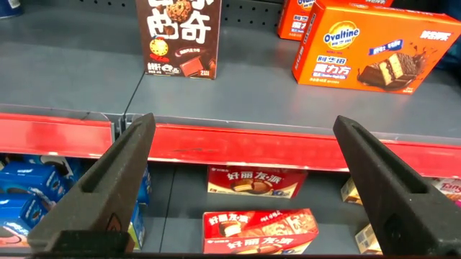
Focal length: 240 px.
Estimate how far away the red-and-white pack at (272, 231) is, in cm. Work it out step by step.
True size ≈ 23.4 cm
Endpoints: (204, 234), (318, 230)
Size in pixels = √((318 - 204)² + (234 - 230)²) = 114 px
Distance from the camera = focal length · true size / size in pixels = 240 · 23.4 / 114 = 49.3 cm
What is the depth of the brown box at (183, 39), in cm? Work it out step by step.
True size ≈ 9.0 cm
Endpoints: (141, 39), (217, 39)
Size in pixels = 217 - 141 = 76 px
Distance from the camera = focal length · true size / size in pixels = 240 · 9.0 / 76 = 28.4 cm
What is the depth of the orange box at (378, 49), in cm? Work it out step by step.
True size ≈ 17.8 cm
Endpoints: (302, 40), (441, 57)
Size in pixels = √((441 - 302)² + (57 - 40)²) = 140 px
Distance from the camera = focal length · true size / size in pixels = 240 · 17.8 / 140 = 30.5 cm
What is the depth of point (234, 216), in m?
0.52
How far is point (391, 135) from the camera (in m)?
0.27
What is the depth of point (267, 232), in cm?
48.1
